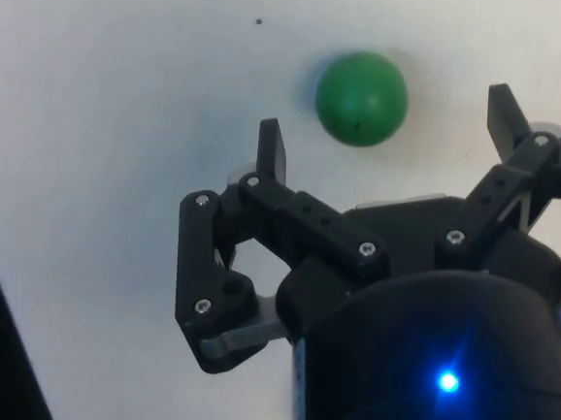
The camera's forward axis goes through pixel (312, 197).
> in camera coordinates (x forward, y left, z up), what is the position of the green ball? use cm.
[25.7, -2.1, 4.3]
